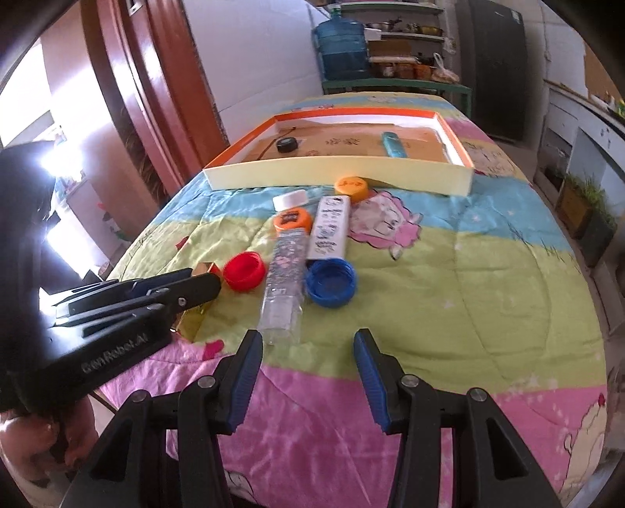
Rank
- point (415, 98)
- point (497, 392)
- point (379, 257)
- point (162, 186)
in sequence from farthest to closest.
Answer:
point (415, 98)
point (162, 186)
point (379, 257)
point (497, 392)

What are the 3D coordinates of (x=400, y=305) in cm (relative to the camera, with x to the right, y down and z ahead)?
(5.3, 1.9, 13.5)

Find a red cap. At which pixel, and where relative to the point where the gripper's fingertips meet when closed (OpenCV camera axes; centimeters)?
(244, 270), offset (-5.0, -3.8, 4.3)

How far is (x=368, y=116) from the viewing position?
1.134 feet

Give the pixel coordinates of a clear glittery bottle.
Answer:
(283, 285)

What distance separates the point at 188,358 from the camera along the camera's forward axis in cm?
13.8

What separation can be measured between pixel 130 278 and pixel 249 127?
441 millimetres

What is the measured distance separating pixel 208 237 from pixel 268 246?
0.237 feet

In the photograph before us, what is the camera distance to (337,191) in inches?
8.20

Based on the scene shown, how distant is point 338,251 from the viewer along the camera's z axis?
15.9cm

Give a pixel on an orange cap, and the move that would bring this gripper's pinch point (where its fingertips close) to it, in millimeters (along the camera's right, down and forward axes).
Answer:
[292, 221], offset (-15, -77, 57)

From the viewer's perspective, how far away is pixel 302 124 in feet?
1.275

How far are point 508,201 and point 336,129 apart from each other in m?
0.289

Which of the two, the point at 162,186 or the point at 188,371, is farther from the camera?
the point at 162,186

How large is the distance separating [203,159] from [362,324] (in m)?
0.406

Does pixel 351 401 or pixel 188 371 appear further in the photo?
pixel 188 371

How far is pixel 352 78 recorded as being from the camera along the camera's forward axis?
95.4 cm

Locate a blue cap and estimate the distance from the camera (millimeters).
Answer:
(330, 283), 149 millimeters

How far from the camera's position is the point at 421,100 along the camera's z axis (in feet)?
1.679

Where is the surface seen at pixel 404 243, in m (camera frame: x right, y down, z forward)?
(0.069, -0.022, 0.166)

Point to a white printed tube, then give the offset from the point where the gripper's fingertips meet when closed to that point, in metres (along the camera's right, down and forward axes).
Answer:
(330, 231), offset (0.014, -0.067, 0.044)

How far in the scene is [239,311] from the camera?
15.5cm
